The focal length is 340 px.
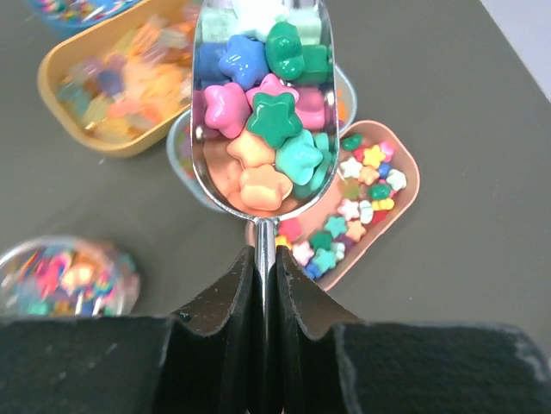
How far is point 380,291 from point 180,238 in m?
0.221

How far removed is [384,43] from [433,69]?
7.3 cm

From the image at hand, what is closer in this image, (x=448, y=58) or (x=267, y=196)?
(x=267, y=196)

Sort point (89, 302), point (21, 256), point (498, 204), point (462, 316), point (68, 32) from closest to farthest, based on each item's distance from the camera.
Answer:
1. point (21, 256)
2. point (89, 302)
3. point (68, 32)
4. point (462, 316)
5. point (498, 204)

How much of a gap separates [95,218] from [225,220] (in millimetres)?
120

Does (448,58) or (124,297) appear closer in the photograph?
(124,297)

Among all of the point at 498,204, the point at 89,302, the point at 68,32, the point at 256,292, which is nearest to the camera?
the point at 256,292

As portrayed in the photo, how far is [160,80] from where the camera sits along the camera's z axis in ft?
1.058

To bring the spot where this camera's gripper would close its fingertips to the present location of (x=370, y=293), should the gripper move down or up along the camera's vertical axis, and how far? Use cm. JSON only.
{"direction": "down", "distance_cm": 7.1}

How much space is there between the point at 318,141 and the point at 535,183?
452mm

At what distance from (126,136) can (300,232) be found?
186 mm

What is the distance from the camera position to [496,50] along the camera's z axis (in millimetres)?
452

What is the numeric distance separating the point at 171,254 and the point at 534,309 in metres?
0.444

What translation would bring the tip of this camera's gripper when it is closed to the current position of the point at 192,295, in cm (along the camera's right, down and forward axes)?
(-7.6, 6.2, 17.4)

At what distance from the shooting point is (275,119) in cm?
12.5

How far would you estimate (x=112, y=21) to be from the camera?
0.292 meters

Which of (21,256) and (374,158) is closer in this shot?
(21,256)

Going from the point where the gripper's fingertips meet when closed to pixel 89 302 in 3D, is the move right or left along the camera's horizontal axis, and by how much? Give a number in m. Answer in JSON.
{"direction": "left", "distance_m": 0.144}

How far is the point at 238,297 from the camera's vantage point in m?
0.091

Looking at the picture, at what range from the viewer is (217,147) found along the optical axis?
12.9cm

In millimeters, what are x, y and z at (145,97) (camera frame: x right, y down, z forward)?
(-123, -106, 318)

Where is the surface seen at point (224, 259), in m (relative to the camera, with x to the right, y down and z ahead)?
(-0.050, 0.049, 0.334)

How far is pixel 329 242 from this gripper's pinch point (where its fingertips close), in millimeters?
200

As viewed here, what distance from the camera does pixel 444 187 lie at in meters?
0.406

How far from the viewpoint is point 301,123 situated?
0.128 meters

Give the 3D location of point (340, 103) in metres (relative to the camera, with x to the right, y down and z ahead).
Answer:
(0.068, -0.110, 0.350)

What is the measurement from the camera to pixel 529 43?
0.447 metres
